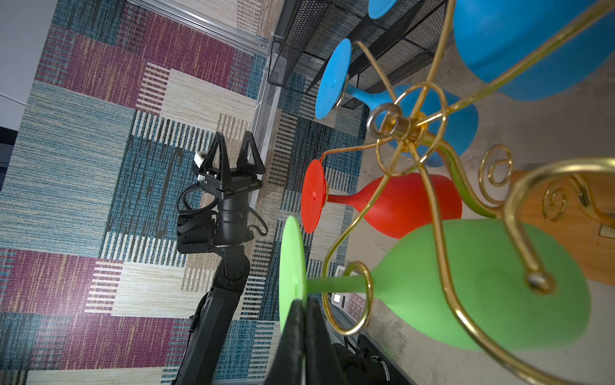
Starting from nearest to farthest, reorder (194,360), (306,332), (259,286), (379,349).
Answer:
1. (306,332)
2. (194,360)
3. (379,349)
4. (259,286)

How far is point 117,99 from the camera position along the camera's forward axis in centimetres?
60.3

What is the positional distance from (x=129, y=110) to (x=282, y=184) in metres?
0.481

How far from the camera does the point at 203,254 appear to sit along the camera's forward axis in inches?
26.63

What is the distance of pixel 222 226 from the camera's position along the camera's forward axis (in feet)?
1.378

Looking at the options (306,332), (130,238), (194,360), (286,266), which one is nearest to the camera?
(306,332)

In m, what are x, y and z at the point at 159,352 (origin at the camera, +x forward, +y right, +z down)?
(0.637, -0.425, 0.447)

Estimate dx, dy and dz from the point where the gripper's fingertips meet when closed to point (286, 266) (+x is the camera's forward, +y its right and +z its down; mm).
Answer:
(27, -9, -11)

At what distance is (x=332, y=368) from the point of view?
2.38 inches

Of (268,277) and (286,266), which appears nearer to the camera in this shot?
(286,266)

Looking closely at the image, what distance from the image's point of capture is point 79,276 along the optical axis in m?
0.575

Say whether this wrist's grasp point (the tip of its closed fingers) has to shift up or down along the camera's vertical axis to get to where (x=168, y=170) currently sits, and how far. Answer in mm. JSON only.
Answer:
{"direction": "up", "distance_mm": 105}

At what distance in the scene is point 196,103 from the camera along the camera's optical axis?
2.199 ft

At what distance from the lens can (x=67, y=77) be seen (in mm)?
567

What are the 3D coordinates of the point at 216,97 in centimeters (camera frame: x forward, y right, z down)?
(68.9, -28.0, -27.5)

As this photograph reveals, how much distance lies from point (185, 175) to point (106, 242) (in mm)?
262

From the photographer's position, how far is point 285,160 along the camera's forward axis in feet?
2.512

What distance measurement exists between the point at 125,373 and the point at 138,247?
331mm

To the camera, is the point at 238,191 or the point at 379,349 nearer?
the point at 238,191

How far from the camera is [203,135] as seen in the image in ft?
2.222

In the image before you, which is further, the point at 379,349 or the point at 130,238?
the point at 130,238

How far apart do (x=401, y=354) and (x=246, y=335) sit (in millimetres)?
488

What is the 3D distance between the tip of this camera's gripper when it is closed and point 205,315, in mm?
361

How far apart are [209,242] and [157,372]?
52.7cm

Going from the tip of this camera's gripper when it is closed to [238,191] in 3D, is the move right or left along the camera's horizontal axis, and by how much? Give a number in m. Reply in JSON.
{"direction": "left", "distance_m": 0.118}

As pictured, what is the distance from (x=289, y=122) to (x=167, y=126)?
1.250ft

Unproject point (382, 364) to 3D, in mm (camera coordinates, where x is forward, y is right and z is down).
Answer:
(500, 182, 377)
